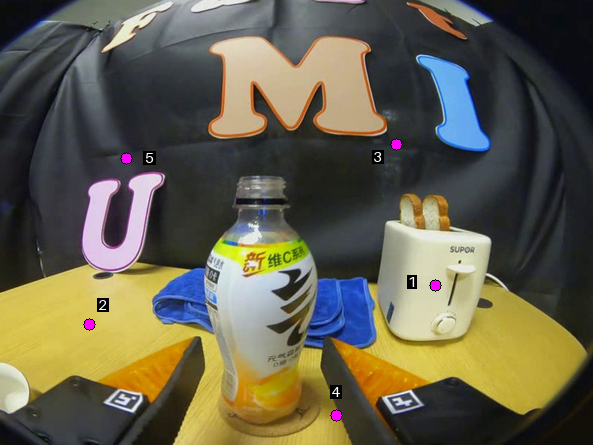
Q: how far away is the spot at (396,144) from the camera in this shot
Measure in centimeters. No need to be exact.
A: 43
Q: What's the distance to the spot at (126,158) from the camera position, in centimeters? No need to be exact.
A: 48
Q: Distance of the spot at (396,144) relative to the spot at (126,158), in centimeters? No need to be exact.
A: 64
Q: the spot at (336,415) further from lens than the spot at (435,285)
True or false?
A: False.
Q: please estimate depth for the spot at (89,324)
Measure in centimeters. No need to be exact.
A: 22
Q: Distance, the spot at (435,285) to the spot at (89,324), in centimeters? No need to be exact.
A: 47
